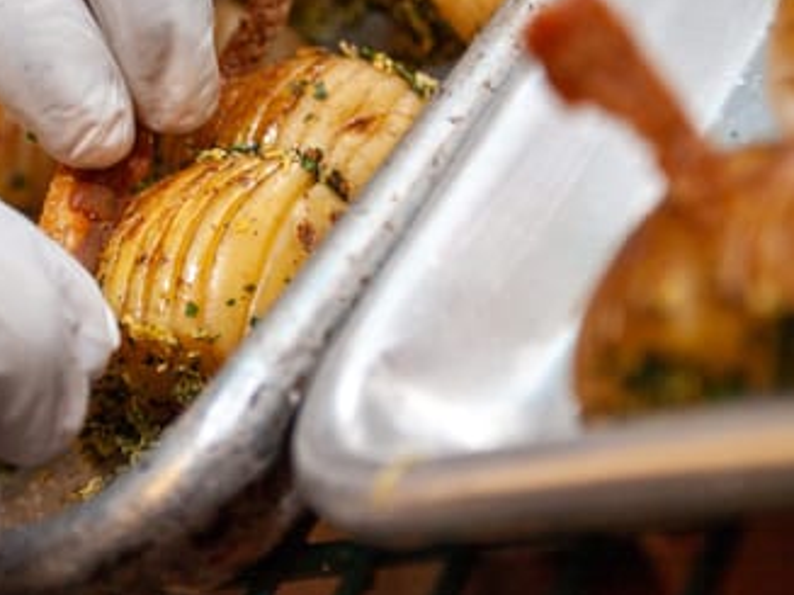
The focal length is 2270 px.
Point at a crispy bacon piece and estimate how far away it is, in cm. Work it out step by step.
Position in the image: (617, 81)
Endpoints: (547, 8), (707, 180)
Size in pixels = sqrt((707 - 547)**2 + (180 - 8)**2) = 235 px
Actual size ~ 4.5 cm
Depth = focal length * actual size / size in pixels = 2270 * 4.5 / 235 = 43.5 cm
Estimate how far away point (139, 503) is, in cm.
48.7
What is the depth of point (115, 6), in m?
0.574
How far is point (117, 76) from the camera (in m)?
0.578
